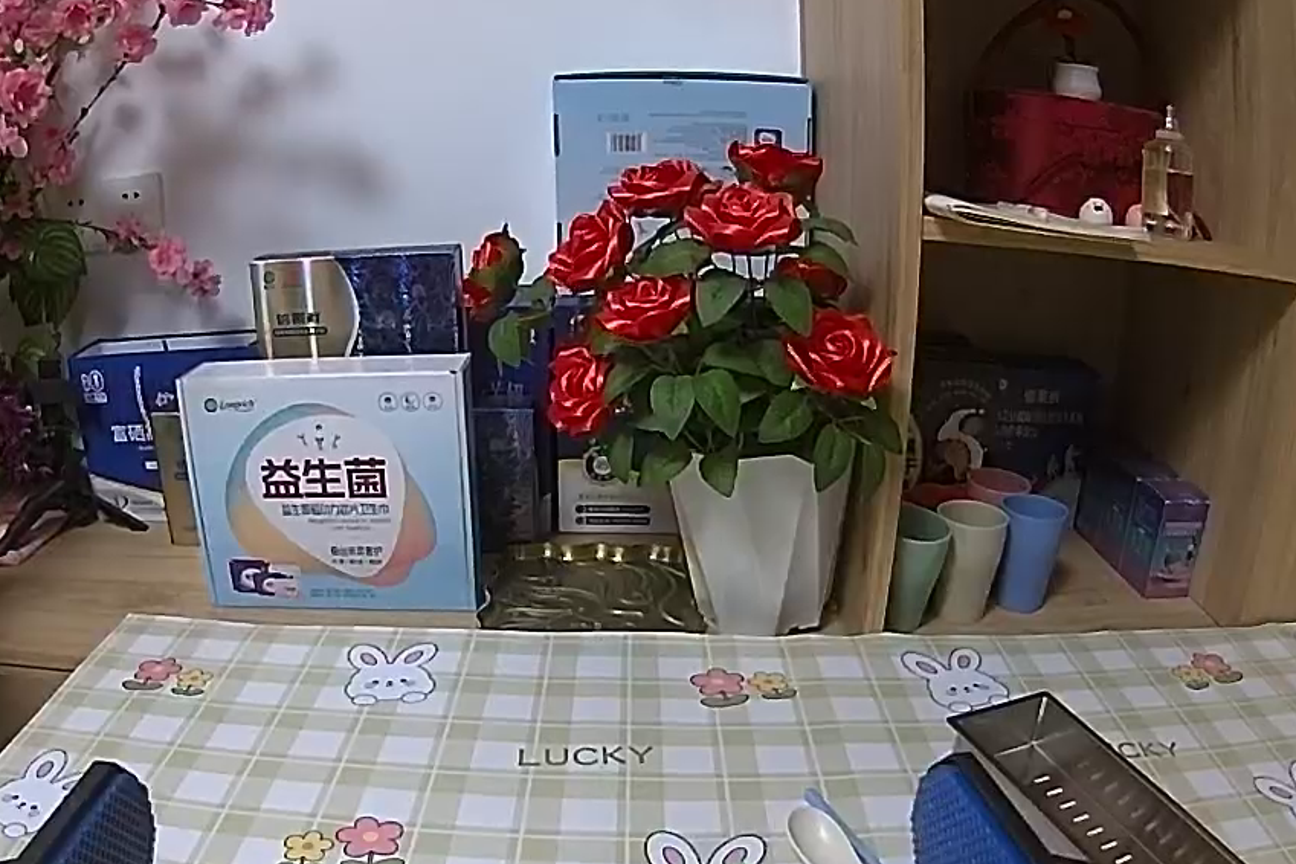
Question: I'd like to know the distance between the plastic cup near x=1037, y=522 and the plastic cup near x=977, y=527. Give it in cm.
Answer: ~6.0 centimeters

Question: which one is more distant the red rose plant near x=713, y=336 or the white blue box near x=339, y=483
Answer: My answer is the white blue box.

